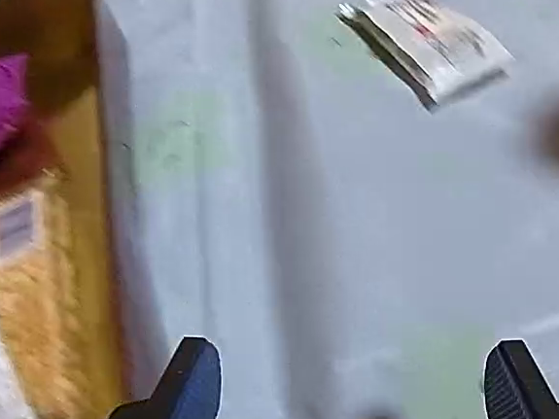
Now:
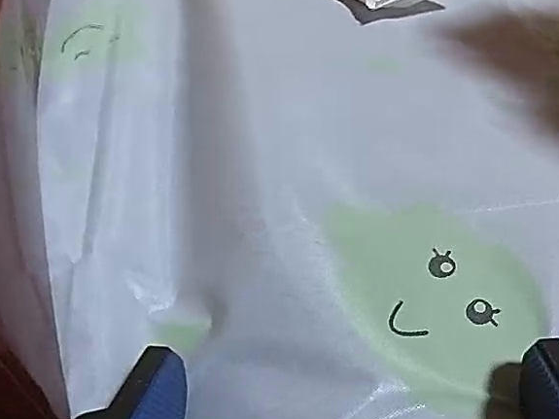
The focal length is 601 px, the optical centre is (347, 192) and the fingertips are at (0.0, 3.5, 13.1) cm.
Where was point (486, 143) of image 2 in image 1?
[540, 254]
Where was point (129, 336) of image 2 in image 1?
out of view
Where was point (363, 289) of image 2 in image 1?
[427, 407]
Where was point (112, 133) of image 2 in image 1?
[213, 256]
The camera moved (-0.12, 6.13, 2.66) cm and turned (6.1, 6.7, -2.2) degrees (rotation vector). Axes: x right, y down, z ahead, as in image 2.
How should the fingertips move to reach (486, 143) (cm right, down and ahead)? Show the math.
Match in image 1: (540, 254)
Lens distortion: small
Corrected for the turn = (540, 254) rotated by (-6.1, -6.7, 2.2) degrees = (464, 323)
Disparity in y = 323 - 143 = 180 px
Pixels from centre = 323 - 192 = 131 px
Depth = (focal length * move down - pixels from centre * move ahead) / disparity = (601 * 6.13 - 131 * 2.66) / 180 = (3684.13 - 348.46) / 180 = 3335.67 / 180 = 18.5 cm
Right of the camera ≈ 4.4 cm
Down from the camera ≈ -1.6 cm
Offset = (right, down, depth) - fingertips = (4.4, -1.6, 18.5) - (0.0, 3.5, 13.1) = (4.4, -5.1, 5.4) cm
Between the fingers? no
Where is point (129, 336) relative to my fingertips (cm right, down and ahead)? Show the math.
Match in image 1: out of view, so can't triangulate
Estimated depth ≈ 12.5 cm
Right of the camera ≈ -4.9 cm
Down from the camera ≈ 3.2 cm
Offset = (right, down, depth) - fingertips = (-4.9, 3.2, 12.5) - (0.0, 3.5, 13.1) = (-4.9, -0.3, -0.6) cm
Between the fingers? maybe
